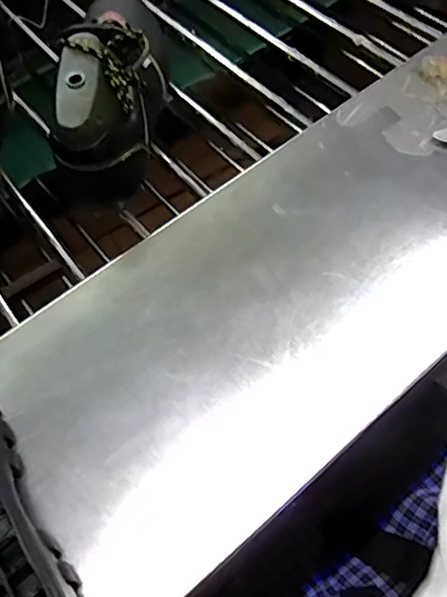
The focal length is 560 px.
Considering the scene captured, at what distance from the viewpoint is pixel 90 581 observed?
34.3cm

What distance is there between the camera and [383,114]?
52.5cm

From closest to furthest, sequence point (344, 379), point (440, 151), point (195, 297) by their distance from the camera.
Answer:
point (344, 379) → point (195, 297) → point (440, 151)

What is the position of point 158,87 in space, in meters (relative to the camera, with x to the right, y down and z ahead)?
(-0.066, -0.215, 0.566)

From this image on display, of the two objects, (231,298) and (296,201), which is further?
(296,201)

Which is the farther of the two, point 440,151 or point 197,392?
point 440,151

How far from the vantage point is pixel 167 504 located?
36.6 centimetres

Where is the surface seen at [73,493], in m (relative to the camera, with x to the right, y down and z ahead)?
(-0.098, 0.127, 0.369)

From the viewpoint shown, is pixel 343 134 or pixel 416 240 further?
pixel 343 134

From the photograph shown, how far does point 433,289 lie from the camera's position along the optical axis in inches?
16.50

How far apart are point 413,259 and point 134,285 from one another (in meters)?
0.222

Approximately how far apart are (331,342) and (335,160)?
7.19 inches

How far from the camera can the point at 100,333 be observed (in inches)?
17.01

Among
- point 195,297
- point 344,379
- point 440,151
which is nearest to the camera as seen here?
point 344,379

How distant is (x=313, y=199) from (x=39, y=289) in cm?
54.2

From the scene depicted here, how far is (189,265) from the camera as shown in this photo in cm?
45.6

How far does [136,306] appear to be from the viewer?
0.442 m

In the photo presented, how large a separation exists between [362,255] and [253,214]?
9.8 centimetres

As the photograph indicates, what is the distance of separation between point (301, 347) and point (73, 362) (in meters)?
0.170

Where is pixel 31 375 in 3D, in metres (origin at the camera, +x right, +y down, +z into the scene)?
(-0.142, 0.057, 0.417)

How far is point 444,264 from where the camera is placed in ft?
1.409

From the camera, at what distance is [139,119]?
1.647 feet

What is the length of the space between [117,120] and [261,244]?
16.6 cm
